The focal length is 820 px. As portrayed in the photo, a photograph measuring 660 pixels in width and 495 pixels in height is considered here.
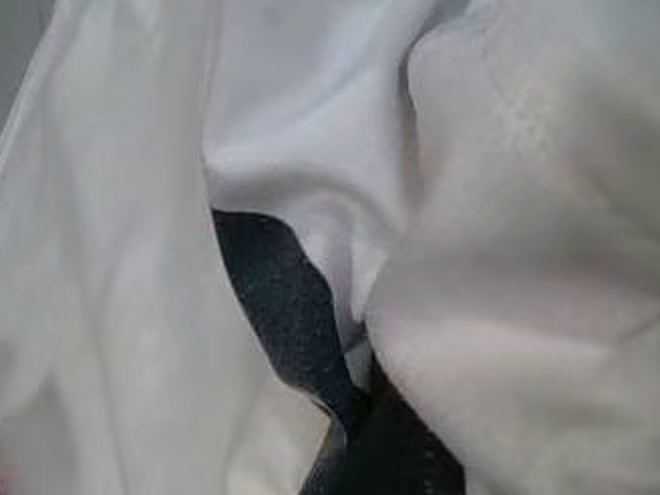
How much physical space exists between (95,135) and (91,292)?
7.2 cm

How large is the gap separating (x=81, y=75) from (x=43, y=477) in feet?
0.519

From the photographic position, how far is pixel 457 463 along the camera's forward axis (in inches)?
2.50

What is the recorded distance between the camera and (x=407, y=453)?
0.208ft

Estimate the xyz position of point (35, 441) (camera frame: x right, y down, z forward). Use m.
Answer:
(-0.088, 0.059, 0.256)

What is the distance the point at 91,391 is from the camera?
0.238m

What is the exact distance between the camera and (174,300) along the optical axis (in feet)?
0.715

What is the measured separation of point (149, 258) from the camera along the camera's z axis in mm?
235

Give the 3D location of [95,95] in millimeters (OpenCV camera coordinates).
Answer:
(-86, -56, 313)

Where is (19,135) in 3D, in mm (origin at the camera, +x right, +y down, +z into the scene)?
(-134, -48, 373)

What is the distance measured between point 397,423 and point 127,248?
0.194 meters

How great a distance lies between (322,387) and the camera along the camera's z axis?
7.7 cm

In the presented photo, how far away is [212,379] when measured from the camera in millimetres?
193

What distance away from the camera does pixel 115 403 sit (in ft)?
0.720

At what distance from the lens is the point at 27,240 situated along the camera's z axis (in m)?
0.320
